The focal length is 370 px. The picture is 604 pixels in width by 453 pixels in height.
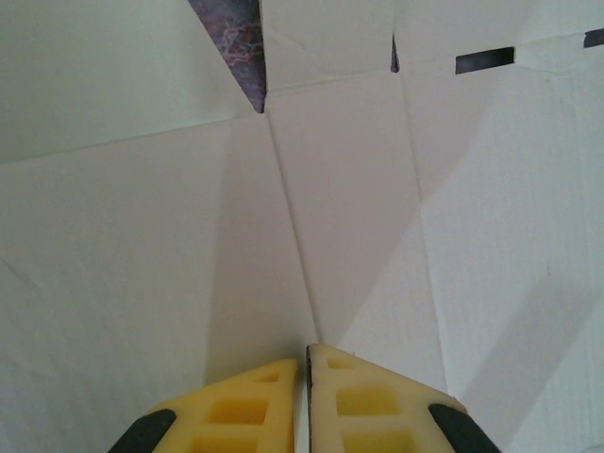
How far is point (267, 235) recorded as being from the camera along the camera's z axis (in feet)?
0.285

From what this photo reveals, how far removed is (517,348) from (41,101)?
0.494ft

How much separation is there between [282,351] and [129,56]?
73 millimetres

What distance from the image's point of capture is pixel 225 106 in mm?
80

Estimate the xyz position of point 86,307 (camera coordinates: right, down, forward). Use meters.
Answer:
(-0.042, 0.016, 0.073)

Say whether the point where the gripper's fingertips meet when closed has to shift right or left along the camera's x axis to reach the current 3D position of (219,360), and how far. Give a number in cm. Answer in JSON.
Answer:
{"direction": "left", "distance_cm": 1.9}

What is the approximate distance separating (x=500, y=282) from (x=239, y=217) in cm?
8.9

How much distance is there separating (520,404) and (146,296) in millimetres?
133

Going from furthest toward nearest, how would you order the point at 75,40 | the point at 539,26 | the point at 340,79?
the point at 539,26
the point at 340,79
the point at 75,40

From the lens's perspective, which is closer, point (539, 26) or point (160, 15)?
point (160, 15)

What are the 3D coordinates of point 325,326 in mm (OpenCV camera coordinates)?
(7, 25, 96)

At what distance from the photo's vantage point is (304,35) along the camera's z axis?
0.085 m

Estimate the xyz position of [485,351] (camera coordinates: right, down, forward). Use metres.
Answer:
(0.061, 0.040, 0.120)

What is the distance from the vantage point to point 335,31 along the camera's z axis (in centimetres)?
8.7

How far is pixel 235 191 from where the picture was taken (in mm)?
83

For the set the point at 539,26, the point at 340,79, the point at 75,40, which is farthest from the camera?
the point at 539,26

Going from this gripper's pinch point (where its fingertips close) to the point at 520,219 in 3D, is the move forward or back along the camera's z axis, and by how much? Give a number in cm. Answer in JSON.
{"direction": "forward", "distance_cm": 2.6}

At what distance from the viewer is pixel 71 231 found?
0.071m

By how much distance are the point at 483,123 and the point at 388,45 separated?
38 millimetres

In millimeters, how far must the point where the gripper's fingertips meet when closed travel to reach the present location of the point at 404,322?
32

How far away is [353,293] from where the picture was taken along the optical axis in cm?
9.7

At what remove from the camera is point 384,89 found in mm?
95

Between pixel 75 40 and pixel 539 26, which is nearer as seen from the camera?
pixel 75 40

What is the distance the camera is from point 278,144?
8.6cm

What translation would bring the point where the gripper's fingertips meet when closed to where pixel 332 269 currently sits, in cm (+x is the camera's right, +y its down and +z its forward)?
(0.8, -2.4, 0.1)

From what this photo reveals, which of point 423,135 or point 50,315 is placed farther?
point 423,135
